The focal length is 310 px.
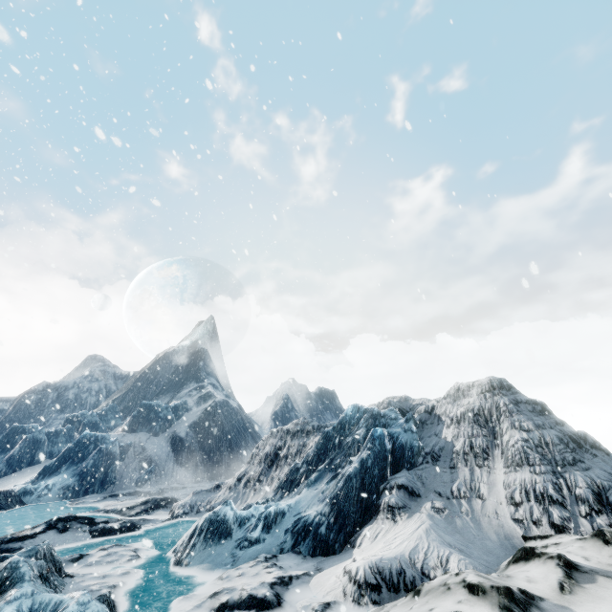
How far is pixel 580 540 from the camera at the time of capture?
647 cm

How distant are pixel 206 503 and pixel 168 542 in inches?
213

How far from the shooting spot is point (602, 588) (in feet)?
15.7

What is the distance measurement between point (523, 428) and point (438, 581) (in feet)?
23.9

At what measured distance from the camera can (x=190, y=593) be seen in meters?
7.85

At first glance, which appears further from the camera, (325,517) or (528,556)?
(325,517)

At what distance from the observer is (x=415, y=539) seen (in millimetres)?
8094

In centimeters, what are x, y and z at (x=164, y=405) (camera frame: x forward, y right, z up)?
(4319, -1991, -1410)

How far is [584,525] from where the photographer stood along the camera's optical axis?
25.0 ft

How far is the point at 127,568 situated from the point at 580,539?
483 inches

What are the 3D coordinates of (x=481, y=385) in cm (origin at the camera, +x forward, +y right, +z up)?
(1302, 747, -340)

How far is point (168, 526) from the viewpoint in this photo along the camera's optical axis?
1559 cm

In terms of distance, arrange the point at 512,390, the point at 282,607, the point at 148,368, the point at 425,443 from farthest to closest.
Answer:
the point at 148,368
the point at 425,443
the point at 512,390
the point at 282,607

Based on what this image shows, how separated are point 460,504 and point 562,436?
13.3ft

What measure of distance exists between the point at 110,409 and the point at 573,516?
2337 inches

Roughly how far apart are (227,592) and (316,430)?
521 inches

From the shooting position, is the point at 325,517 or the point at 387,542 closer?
the point at 387,542

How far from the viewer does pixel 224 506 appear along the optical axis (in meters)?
10.8

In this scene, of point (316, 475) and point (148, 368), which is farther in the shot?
point (148, 368)

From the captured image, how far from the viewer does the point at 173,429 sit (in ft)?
133

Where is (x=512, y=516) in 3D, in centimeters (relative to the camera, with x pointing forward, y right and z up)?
(854, 575, -588)

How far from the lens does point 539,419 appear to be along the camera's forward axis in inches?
429

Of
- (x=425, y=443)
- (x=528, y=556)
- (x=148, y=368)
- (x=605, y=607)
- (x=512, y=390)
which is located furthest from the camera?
(x=148, y=368)
